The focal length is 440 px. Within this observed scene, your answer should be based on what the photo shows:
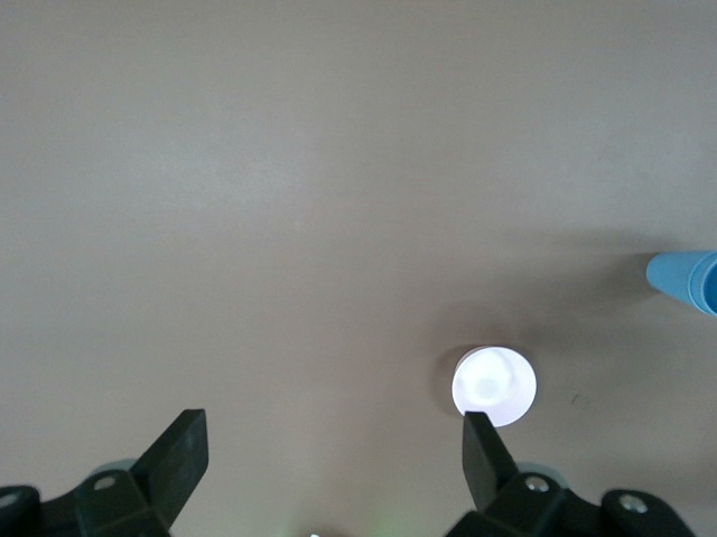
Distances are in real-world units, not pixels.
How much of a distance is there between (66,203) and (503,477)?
2.365 ft

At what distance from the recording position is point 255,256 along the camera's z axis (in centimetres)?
64.0

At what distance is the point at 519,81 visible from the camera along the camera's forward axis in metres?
0.600

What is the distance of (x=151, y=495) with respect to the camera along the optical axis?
114mm

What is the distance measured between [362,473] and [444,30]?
0.668m

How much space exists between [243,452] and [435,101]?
23.81 inches

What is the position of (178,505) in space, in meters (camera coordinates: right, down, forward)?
(-0.054, 0.068, 0.126)

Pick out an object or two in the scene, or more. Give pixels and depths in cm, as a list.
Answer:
- cups (686,282): 53.1 cm

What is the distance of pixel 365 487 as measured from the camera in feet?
2.259

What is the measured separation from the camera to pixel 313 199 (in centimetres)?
62.7

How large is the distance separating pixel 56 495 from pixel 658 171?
105.2 cm

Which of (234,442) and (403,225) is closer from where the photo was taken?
(403,225)

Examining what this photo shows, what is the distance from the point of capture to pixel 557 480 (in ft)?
2.230

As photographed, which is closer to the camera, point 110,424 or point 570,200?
point 570,200

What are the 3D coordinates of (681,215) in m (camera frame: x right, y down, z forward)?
(0.461, -0.084, 0.621)

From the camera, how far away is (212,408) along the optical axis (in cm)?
67.5

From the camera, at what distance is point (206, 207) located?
63.1 centimetres

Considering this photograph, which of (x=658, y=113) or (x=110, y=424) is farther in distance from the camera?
(x=110, y=424)
